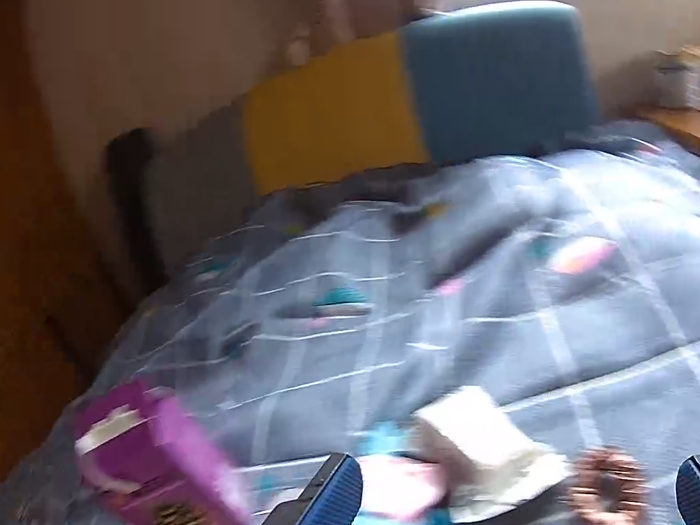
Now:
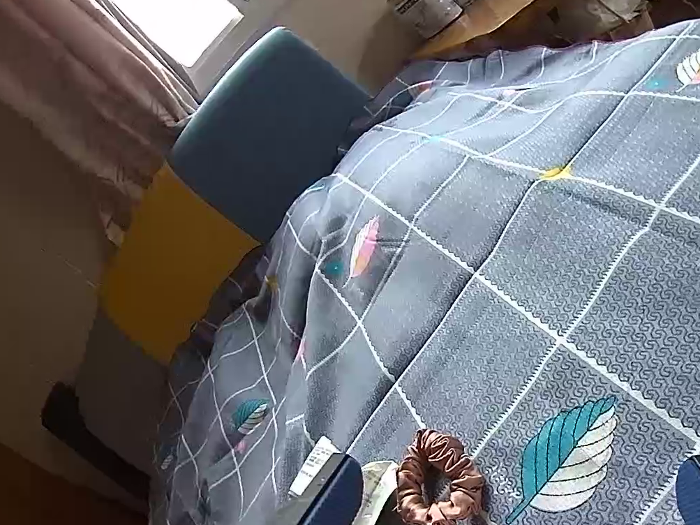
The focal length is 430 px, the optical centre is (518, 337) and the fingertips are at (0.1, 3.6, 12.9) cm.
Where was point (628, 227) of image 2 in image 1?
out of view
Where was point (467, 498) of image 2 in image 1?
[642, 521]
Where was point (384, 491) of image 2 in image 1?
[545, 477]
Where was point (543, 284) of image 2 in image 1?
out of view
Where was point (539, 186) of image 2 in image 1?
out of view
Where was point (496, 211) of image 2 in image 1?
out of view
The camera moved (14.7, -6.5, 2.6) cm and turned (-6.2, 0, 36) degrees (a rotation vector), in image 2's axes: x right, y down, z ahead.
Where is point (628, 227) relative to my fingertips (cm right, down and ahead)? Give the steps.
In image 1: out of view, so can't triangulate
Depth by eye ≈ 25.7 cm
Right of the camera ≈ 6.9 cm
Down from the camera ≈ -6.9 cm
Offset = (right, down, depth) - fingertips = (6.9, -6.9, 25.7) - (0.1, 3.6, 12.9) = (6.8, -10.5, 12.8) cm
Between the fingers? no
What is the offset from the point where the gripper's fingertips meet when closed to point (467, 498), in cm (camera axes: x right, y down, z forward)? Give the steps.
In image 1: (642, 521)
Lens distortion: too large to triangulate
Depth by eye ≈ 22.5 cm
Right of the camera ≈ -2.8 cm
Down from the camera ≈ 8.9 cm
Offset = (right, down, depth) - fingertips = (-2.8, 8.9, 22.5) - (0.1, 3.6, 12.9) = (-2.9, 5.3, 9.6) cm
Between the fingers? no
